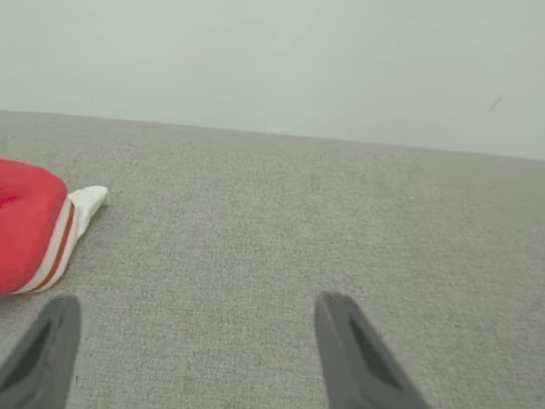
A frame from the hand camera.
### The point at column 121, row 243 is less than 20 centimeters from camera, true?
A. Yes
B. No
B

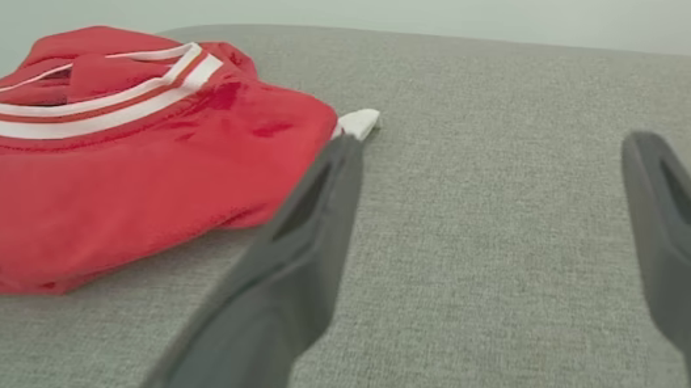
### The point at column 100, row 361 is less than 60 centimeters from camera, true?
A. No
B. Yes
B

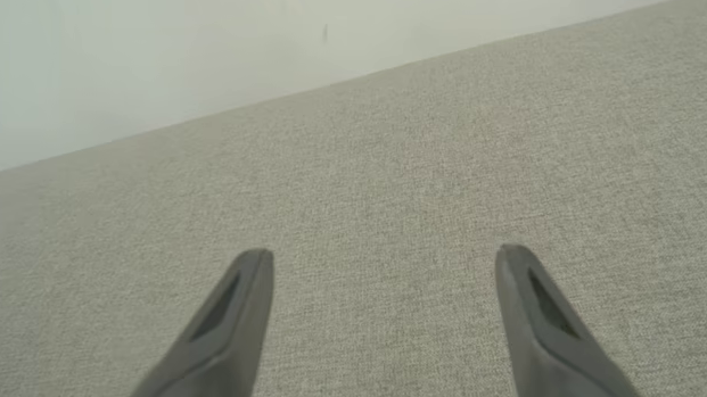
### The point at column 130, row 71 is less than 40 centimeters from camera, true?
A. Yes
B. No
B

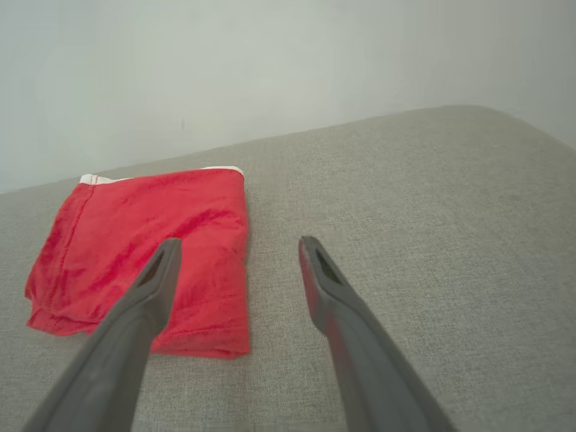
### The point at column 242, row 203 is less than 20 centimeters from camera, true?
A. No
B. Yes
A

